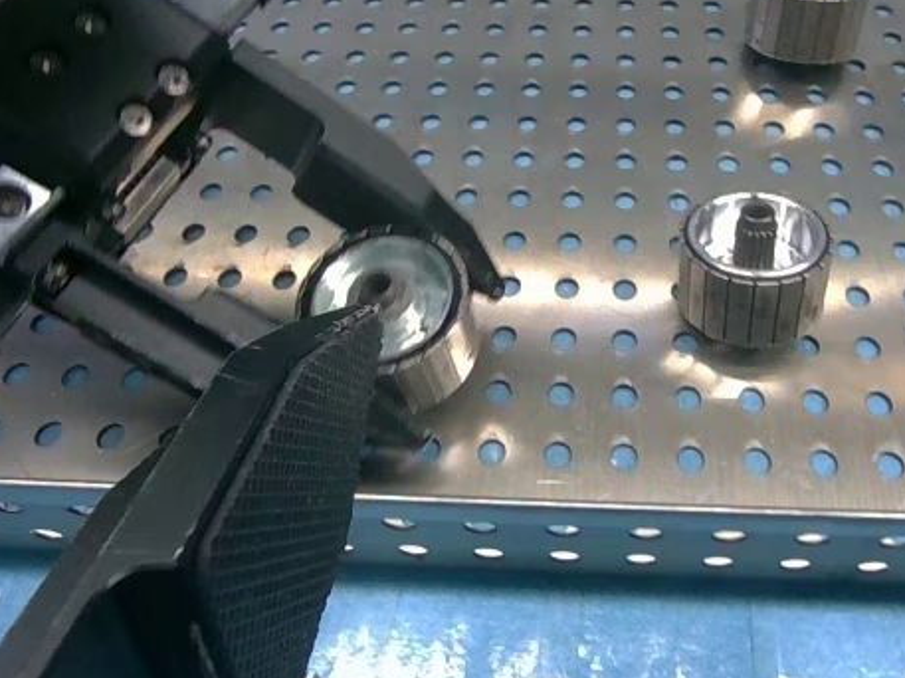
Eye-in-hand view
check: width of the metal roller located at (755, 250) < 14 mm? -> no
Say the depth of the metal roller located at (755, 250). -> 185 mm
